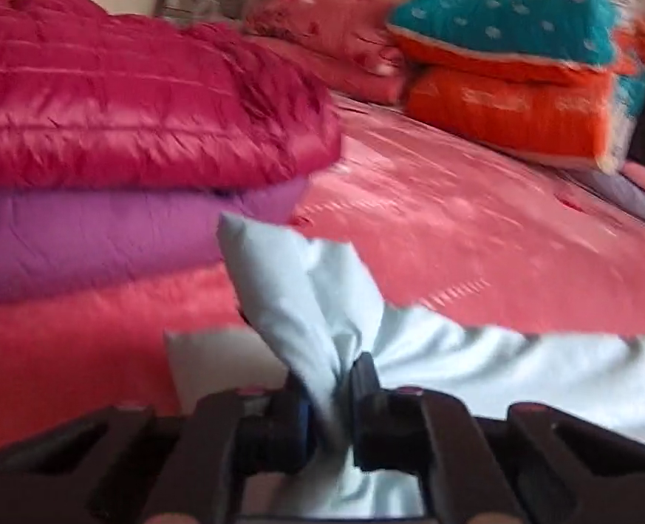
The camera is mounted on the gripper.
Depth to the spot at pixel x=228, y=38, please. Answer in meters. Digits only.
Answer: 0.51
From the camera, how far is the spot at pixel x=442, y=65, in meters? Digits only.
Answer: 1.39
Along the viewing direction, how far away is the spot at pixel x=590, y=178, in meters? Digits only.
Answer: 1.24
